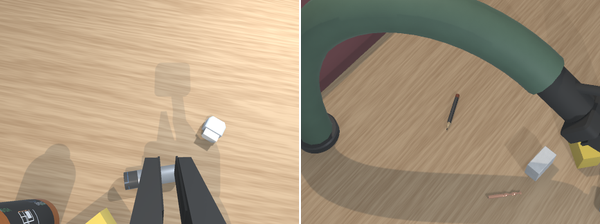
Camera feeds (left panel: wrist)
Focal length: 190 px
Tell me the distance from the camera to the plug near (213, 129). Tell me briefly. 261 mm, roughly.
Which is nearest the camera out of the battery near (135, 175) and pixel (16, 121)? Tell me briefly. Looks like the battery near (135, 175).
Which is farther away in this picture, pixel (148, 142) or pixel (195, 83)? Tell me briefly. Pixel (195, 83) is the more distant one.
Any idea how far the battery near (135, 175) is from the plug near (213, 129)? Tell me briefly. About 121 mm, straight-line.
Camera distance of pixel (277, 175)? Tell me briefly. Somewhere near 259 mm.
